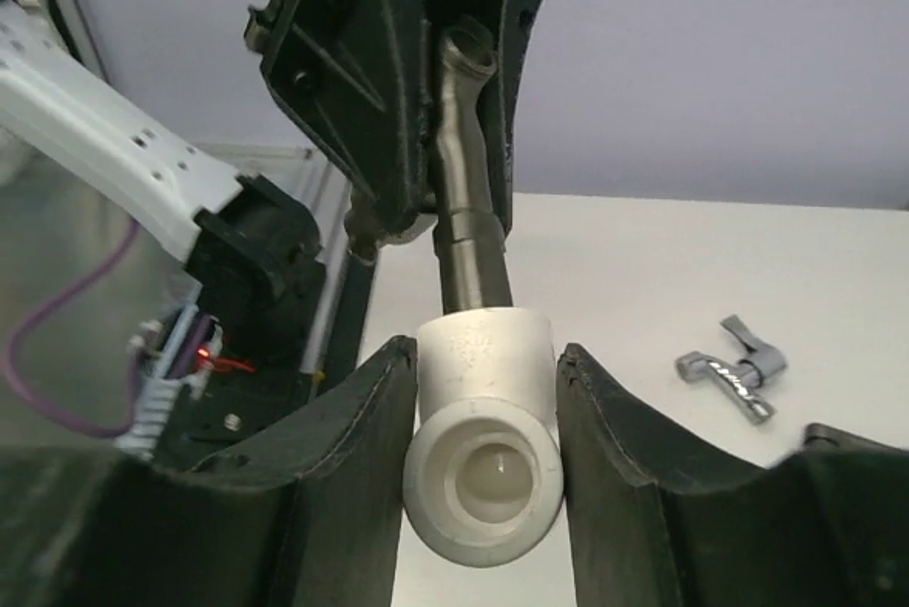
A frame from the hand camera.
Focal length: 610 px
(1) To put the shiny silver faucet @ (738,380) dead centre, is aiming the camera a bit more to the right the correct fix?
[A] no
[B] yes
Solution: B
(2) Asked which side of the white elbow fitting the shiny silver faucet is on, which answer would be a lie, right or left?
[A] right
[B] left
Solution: B
